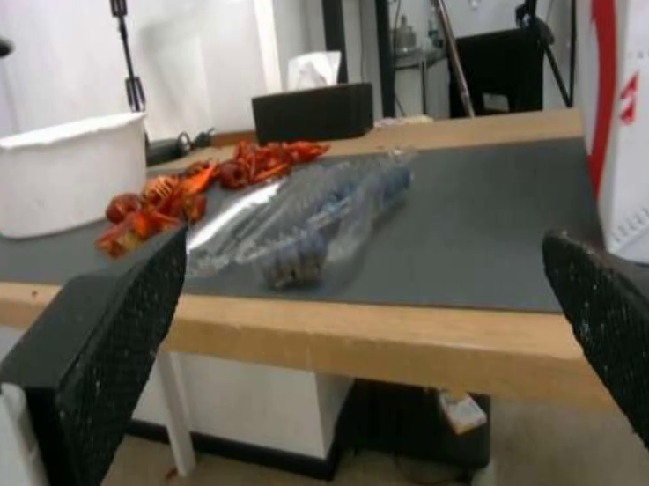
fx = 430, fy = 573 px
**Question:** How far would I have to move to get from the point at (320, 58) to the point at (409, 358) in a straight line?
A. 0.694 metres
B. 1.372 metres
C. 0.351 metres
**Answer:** A.

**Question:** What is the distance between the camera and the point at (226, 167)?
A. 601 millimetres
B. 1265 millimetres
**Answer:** A.

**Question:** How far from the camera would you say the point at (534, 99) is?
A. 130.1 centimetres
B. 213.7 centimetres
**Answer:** B.

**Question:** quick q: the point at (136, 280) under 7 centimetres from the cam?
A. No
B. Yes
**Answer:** A.

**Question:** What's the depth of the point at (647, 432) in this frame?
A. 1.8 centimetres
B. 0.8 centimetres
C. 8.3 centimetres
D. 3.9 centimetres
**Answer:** C.

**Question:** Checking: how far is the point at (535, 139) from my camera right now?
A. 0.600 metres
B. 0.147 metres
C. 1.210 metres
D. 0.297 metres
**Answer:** A.

